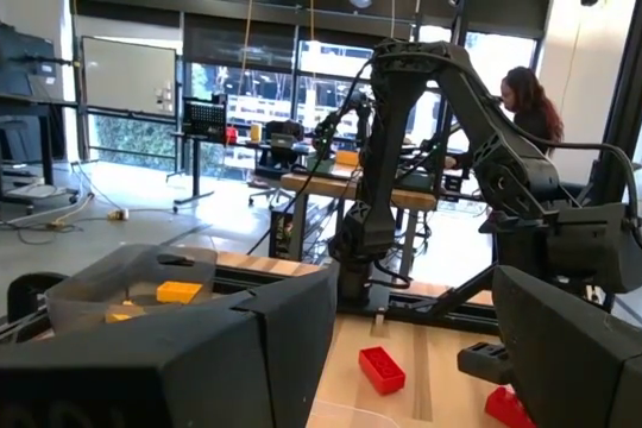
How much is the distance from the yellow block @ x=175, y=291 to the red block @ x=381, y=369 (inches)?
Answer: roughly 12.7 in
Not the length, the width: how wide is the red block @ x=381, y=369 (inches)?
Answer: About 1.5 in across.
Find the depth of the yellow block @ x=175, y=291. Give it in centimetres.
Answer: Its depth is about 56.1 cm.
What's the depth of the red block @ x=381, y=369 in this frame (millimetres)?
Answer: I'd estimate 474 mm.
